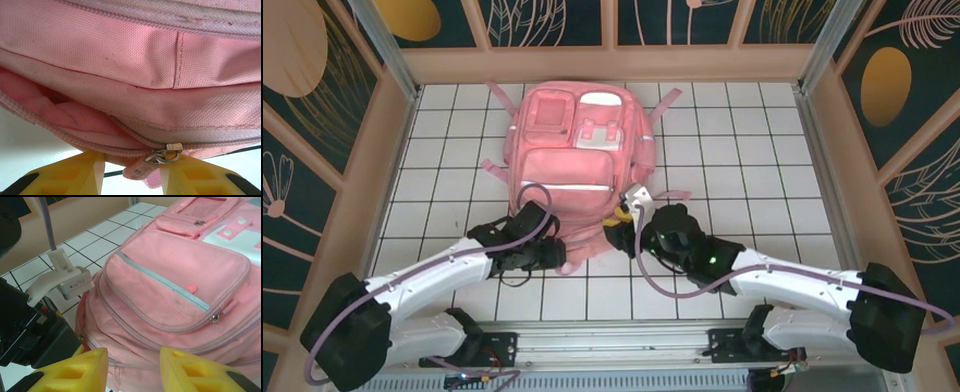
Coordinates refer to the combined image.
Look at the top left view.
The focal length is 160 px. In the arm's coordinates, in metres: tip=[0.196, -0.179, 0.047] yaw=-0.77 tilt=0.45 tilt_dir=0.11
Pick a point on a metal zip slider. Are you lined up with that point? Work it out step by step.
Metal zip slider: at (169, 152)
Going straight down, the gripper lands at: (132, 157)
Gap right in the image ~ 0.011 m
Gap up in the image ~ 0.010 m
Image right, in the arm's axes = (cos(yaw), sin(yaw)) = (cos(-0.77), sin(-0.77)) = (0.718, -0.696)
Image up, in the arm's axes = (-sin(yaw), cos(yaw)) = (0.696, 0.718)
Move = gap right * image right + gap up * image up = 0.011 * (0.718, -0.696) + 0.010 * (0.696, 0.718) = (0.015, 0.000) m
Target = tip + move = (0.196, -0.179) + (0.015, 0.000) = (0.211, -0.179) m
Length of the move = sqrt(0.015**2 + 0.000**2) = 0.015 m
Lined up (within 0.02 m)? 0.015 < 0.02, so yes
